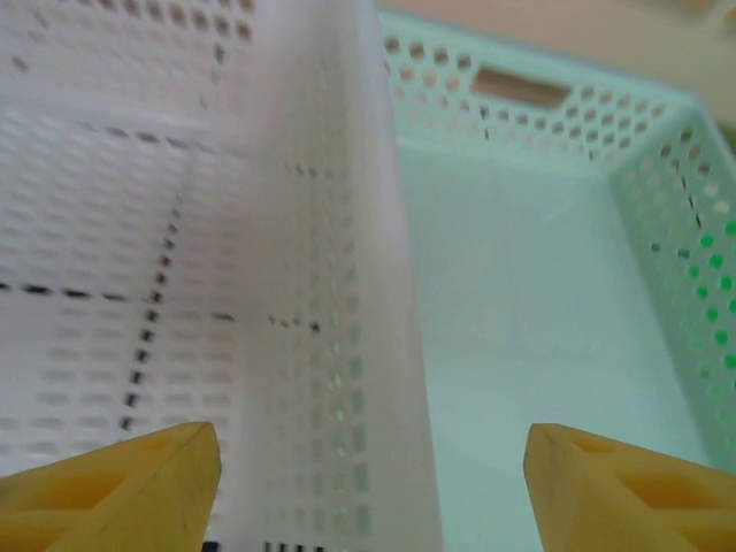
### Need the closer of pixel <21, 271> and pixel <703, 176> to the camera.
pixel <21, 271>

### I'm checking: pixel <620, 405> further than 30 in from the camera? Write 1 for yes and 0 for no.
0

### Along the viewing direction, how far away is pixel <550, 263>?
11.9 in

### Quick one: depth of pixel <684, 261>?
12.2 in

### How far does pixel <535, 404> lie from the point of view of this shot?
9.9 in

